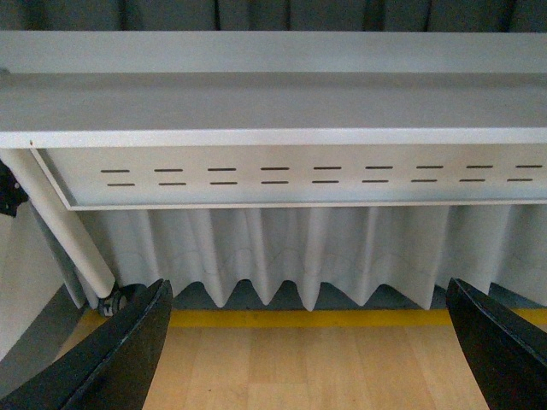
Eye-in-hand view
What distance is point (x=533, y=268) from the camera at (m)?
Estimated at 0.684 m.

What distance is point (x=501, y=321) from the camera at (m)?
Estimated at 0.078 m.

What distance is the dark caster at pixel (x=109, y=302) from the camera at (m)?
Estimated at 0.710 m.

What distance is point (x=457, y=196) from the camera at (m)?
Estimated at 0.644 m.

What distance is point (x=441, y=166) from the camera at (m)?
Estimated at 0.587 m.

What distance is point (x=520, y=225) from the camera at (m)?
Estimated at 0.714 m.

